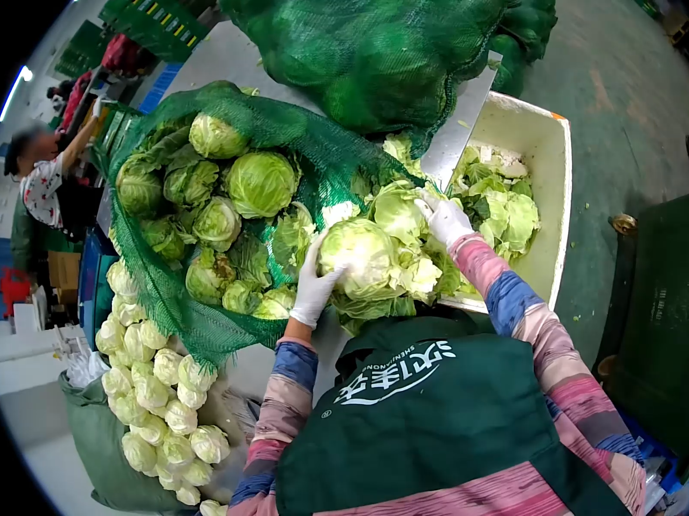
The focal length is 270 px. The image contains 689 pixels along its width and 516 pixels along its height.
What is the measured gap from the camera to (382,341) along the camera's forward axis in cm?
43.5

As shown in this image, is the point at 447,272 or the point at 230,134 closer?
the point at 230,134

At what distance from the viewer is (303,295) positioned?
0.440m

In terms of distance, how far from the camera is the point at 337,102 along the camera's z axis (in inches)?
18.49

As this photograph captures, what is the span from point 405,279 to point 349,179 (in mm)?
255

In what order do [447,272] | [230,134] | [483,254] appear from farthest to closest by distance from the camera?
[447,272]
[230,134]
[483,254]

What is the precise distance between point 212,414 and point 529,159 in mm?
1510

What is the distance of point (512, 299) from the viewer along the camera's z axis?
0.998 ft

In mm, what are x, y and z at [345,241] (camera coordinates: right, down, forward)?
(2, -28, 443)

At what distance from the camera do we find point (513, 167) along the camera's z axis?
88.3 centimetres

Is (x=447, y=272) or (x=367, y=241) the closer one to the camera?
(x=367, y=241)

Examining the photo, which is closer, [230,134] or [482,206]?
[230,134]

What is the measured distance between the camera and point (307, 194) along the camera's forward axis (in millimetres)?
618

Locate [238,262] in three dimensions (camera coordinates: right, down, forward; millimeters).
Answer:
(-280, 10, 655)

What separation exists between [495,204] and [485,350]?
1.951ft

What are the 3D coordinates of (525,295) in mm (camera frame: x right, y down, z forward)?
(239, 50, 290)

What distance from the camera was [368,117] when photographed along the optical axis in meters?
0.473

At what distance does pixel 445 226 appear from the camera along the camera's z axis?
430 mm

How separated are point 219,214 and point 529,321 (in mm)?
622

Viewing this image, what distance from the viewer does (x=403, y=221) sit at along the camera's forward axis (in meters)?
0.531

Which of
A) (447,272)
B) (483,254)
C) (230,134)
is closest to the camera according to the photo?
(483,254)

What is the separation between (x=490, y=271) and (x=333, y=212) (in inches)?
14.21

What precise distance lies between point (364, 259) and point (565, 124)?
788mm
